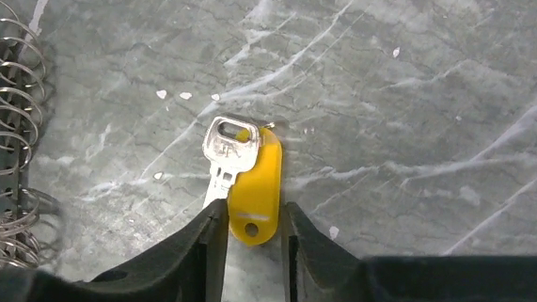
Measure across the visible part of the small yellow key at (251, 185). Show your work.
True span: about 1.9 cm
Edge pixels: (234, 185), (280, 187)
Apparent span = sqrt((280 - 234)^2 + (187 - 185)^2) = 46 px
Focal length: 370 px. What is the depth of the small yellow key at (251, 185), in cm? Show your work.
Depth = focal length * true span / apparent span = 370 * 1.9 / 46 = 15.3 cm
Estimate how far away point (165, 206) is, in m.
0.161
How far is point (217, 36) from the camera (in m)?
0.152
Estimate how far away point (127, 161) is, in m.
0.163
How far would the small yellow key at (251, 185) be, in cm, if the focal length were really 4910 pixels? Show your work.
Depth = focal length * true span / apparent span = 4910 * 1.9 / 46 = 202.8 cm
